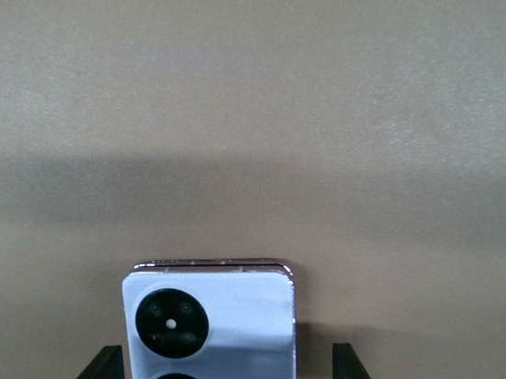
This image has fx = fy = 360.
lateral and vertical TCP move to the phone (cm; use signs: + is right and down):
-0.7, -2.0
